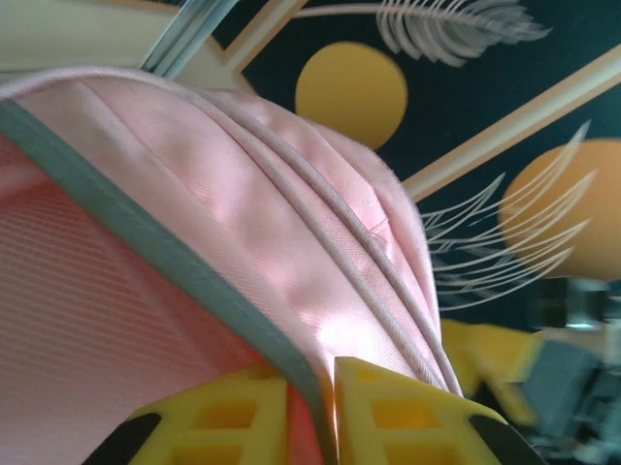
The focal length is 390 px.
### Robot, is the pink student bag at (x=147, y=239) under 7 centimetres from your finger tips? Reply YES or NO.
YES.

